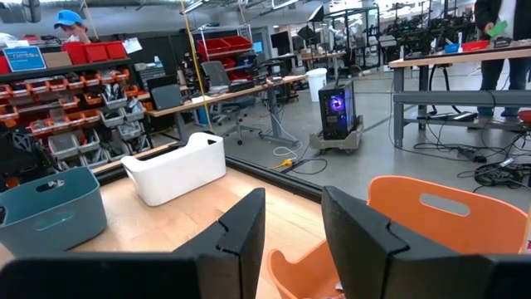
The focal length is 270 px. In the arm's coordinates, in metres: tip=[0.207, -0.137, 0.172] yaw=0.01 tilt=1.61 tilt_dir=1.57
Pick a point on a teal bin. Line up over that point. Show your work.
Teal bin: at (54, 218)
Spot straight below the gripper: below the image
Offset right in the image ≈ -0.355 m
Offset up in the image ≈ 0.249 m
Image right, in the arm's axes = (cos(yaw), sin(yaw)) = (cos(0.01), sin(0.01)) = (1.000, 0.010)
Image up, in the arm's axes = (-sin(yaw), cos(yaw)) = (-0.010, 1.000)
Move = offset right × image right + offset up × image up = -0.355 × (1.000, 0.010) + 0.249 × (-0.010, 1.000) = (-0.357, 0.245) m
Goal = tip + move = (0.207, -0.137) + (-0.357, 0.245) = (-0.150, 0.108) m
Distance to move = √((-0.357)² + 0.245²) = 0.433 m
Lined up before moving (within 0.02 m)? 0.433 ≥ 0.02, so no
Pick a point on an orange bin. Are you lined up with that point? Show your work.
Orange bin: at (304, 278)
Spot straight below the gripper: below the image
Offset right in the image ≈ 0.000 m
Offset up in the image ≈ 0.113 m
Image right, in the arm's axes = (cos(yaw), sin(yaw)) = (cos(0.01), sin(0.01)) = (1.000, 0.010)
Image up, in the arm's axes = (-sin(yaw), cos(yaw)) = (-0.010, 1.000)
Move = offset right × image right + offset up × image up = 0.000 × (1.000, 0.010) + 0.113 × (-0.010, 1.000) = (-0.001, 0.113) m
Goal = tip + move = (0.207, -0.137) + (-0.001, 0.113) = (0.206, -0.024) m
Distance to move = √((-0.001)² + 0.113²) = 0.113 m
Lined up (within 0.02 m)? 0.113 ≥ 0.02, so no
